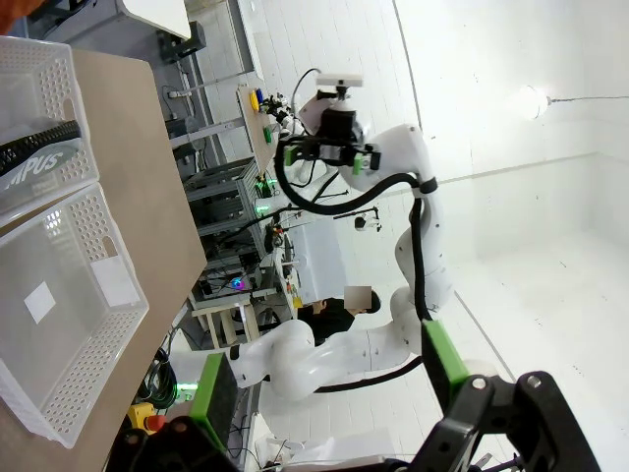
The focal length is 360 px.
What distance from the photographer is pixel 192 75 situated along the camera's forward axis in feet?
10.89

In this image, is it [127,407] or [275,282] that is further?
[275,282]

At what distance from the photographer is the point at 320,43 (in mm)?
3421

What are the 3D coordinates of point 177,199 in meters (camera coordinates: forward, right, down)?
(0.886, -0.361, -0.111)

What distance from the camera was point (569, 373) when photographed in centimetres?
230.3

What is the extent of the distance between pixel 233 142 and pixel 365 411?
305.9cm

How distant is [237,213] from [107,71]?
2.06 meters

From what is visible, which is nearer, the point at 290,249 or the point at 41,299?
the point at 41,299

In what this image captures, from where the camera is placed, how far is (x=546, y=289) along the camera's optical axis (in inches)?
132.77

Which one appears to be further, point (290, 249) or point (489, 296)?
point (489, 296)

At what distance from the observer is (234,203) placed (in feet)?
8.70

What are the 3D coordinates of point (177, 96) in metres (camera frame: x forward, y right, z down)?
(3.006, -1.296, -1.361)

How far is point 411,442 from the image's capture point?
7.673 ft

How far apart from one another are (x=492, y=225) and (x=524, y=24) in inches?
102.59

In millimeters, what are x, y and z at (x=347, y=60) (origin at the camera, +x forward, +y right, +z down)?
(3493, 346, -1942)

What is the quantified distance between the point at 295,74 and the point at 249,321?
2.59 meters

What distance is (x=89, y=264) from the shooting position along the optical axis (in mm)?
477

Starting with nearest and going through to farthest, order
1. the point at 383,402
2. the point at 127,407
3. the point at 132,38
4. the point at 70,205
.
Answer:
the point at 70,205 < the point at 127,407 < the point at 132,38 < the point at 383,402

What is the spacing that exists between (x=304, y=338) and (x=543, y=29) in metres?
4.54

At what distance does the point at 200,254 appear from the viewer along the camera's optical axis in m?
0.98

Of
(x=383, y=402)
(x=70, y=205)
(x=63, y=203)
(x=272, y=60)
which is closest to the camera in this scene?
(x=63, y=203)

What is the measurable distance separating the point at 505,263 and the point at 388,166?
4.24 metres

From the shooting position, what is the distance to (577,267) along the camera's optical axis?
3452 millimetres
